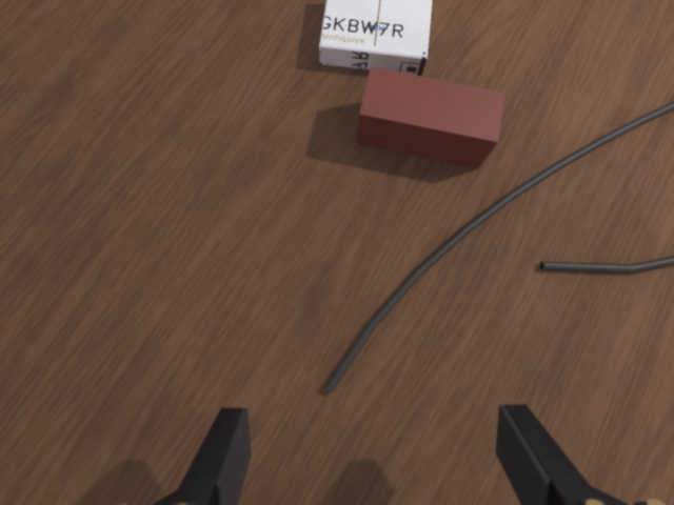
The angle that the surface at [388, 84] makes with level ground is 0°.
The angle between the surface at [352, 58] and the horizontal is 90°.
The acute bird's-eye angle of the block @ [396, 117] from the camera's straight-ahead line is 80°.
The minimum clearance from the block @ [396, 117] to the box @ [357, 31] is 2.0 centimeters.
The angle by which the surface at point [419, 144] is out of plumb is 0°.
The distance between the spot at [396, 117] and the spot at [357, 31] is 6.5 centimeters.
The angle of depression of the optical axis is 76°.
